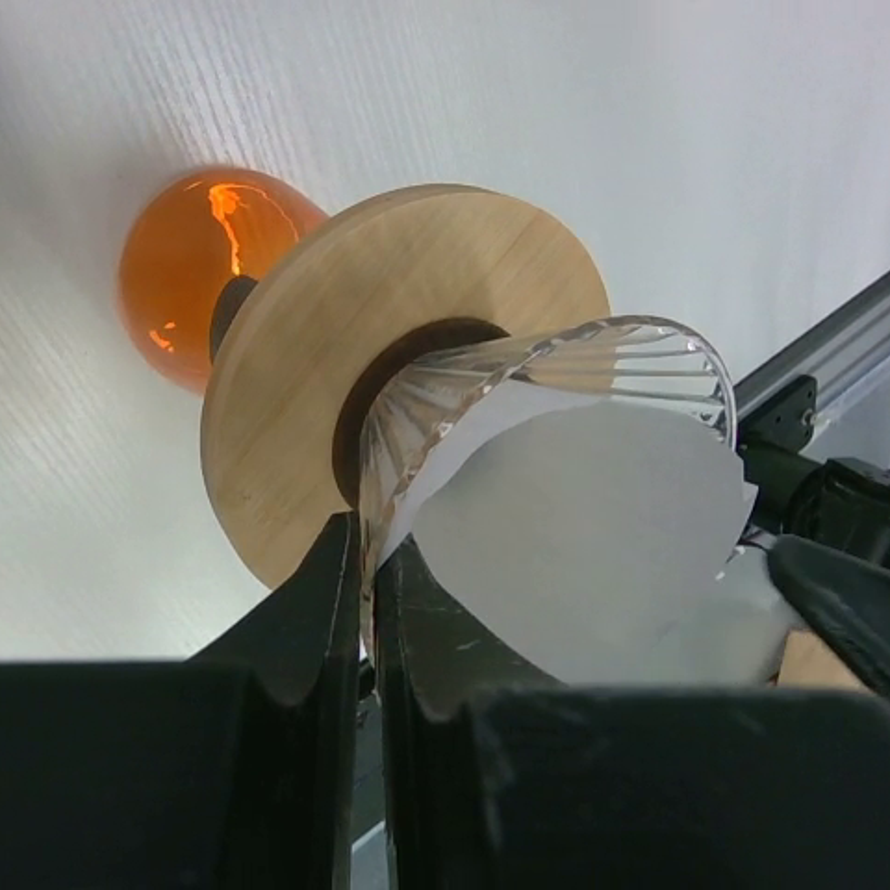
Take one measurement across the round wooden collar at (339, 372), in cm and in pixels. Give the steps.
Real size ≈ 9.7 cm
Endpoints: (205, 482), (538, 209)
Size in pixels = √((538 − 205)² + (482 − 209)²) = 431 px
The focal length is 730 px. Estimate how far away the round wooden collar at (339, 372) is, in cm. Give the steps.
Distance = focal length × real size ÷ size in pixels = 730 × 9.7 ÷ 431 = 16.4 cm
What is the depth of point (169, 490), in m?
0.317
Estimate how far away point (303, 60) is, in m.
0.273
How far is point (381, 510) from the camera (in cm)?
12.3
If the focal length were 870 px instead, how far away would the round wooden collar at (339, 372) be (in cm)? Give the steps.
Distance = focal length × real size ÷ size in pixels = 870 × 9.7 ÷ 431 = 19.6 cm
